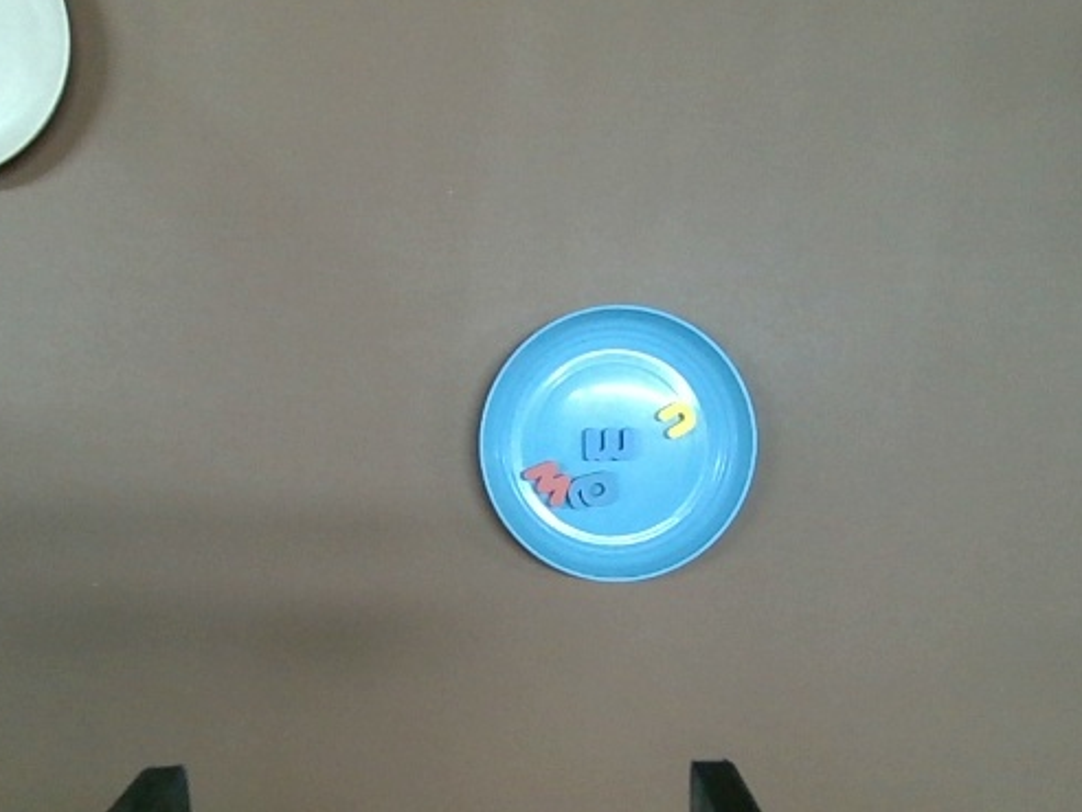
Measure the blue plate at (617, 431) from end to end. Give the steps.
Physical span: about 19.7 cm
Edge pixels: (479, 443), (756, 443)
Span in the image = 756 - 479 = 277 px
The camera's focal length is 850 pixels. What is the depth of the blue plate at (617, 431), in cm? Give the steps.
Distance from the camera = focal length * physical span / span in the image = 850 * 19.7 / 277 = 60.5 cm
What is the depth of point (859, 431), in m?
0.623
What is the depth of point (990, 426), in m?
0.621
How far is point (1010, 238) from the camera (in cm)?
61.0
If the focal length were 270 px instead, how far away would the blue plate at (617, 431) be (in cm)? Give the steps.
Distance from the camera = focal length * physical span / span in the image = 270 * 19.7 / 277 = 19.2 cm
